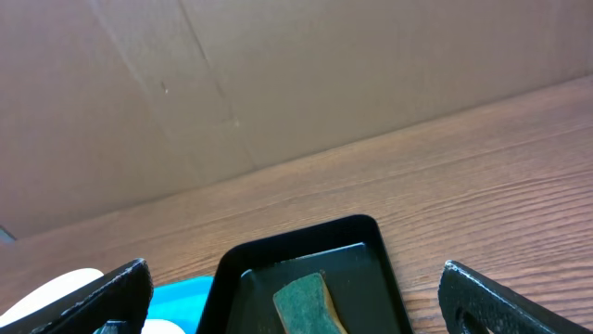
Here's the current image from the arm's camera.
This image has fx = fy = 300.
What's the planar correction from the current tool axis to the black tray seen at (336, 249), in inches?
Right 2.0 inches, then down 6.6 inches.
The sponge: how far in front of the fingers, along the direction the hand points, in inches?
4.9 inches.
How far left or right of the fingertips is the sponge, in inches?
Right 0.3 inches.
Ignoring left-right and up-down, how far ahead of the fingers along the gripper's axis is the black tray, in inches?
8.4 inches.
